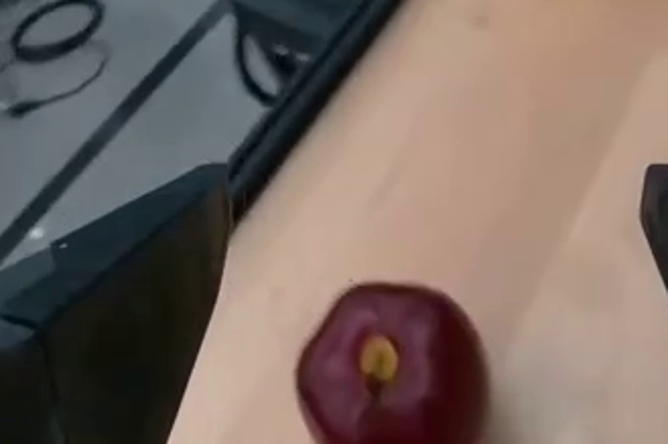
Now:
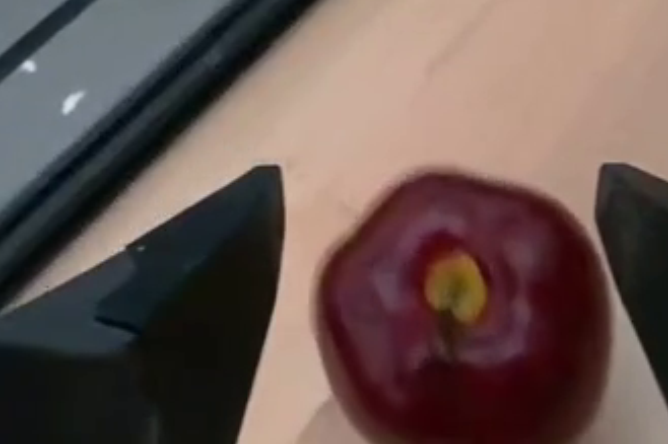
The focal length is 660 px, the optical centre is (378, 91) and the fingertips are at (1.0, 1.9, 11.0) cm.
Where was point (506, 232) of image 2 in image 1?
[409, 319]
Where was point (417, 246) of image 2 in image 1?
[354, 335]
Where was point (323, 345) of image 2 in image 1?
[303, 410]
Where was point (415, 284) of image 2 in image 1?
[354, 361]
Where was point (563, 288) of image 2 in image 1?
[447, 351]
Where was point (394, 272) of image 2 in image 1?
[342, 354]
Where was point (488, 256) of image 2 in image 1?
[398, 337]
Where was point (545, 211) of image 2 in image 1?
[435, 302]
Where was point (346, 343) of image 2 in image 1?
[315, 407]
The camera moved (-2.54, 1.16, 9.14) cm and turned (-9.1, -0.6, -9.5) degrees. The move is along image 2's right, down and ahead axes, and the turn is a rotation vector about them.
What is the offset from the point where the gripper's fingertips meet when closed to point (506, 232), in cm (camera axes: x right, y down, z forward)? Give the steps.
Match in image 1: (409, 319)
Lens distortion: small
Corrected for the turn = (409, 319) rotated by (9.1, 0.6, 9.5) degrees = (386, 210)
Shift in x = 386 - 506 = -120 px
Pixels from centre = 386 - 378 = 8 px
Depth = (focal length * move right - pixels from centre * move ahead) / shift = (660 * (-2.54) - 8 * 9.14) / (-120) = (-1676.4 - 73.12) / (-120) = -1749.52 / (-120) = 14.6 cm
Right of the camera = (x - centre x) * depth / focal length = (506 - 378) * 14.6 / 660 = 2.8 cm
Down from the camera = (y - centre y) * depth / focal length = (232 - 91) * 14.6 / 660 = 3.1 cm
Offset = (right, down, depth) - fingertips = (2.8, 3.1, 14.6) - (1.0, 1.9, 11.0) = (1.8, 1.2, 3.6) cm
Is that point where the fingertips would close? no
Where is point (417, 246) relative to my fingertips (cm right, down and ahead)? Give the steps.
Match in image 1: (354, 335)
Lens distortion: small
Corrected for the turn = (354, 335) rotated by (9.1, 0.6, 9.5) degrees = (332, 216)
Shift in x = 332 - 417 = -85 px
Pixels from centre = 332 - 378 = -46 px
Depth = (focal length * move right - pixels from centre * move ahead) / shift = (660 * (-2.54) - (-46) * 9.14) / (-85) = (-1676.4 - (-420.44)) / (-85) = -1255.96 / (-85) = 14.8 cm
Right of the camera = (x - centre x) * depth / focal length = (417 - 378) * 14.8 / 660 = 0.9 cm
Down from the camera = (y - centre y) * depth / focal length = (246 - 91) * 14.8 / 660 = 3.5 cm
Offset = (right, down, depth) - fingertips = (0.9, 3.5, 14.8) - (1.0, 1.9, 11.0) = (-0.1, 1.6, 3.8) cm
Is that point where the fingertips would close? no
